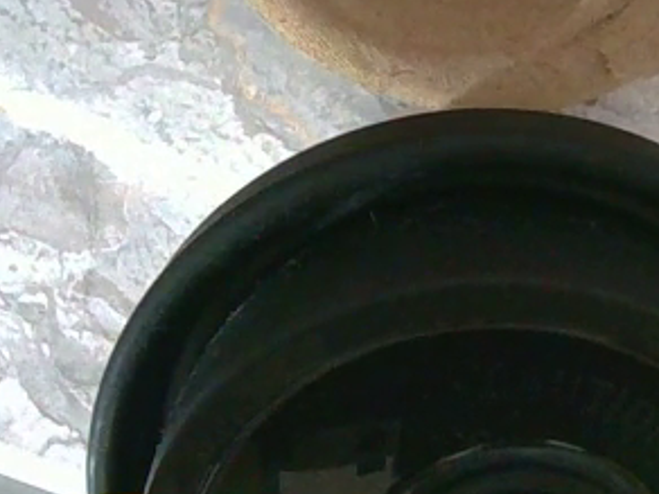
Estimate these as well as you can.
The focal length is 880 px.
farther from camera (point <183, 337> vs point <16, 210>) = point <16, 210>
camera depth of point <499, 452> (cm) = 8.0
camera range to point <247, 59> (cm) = 20.3
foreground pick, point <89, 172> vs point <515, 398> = point <515, 398>
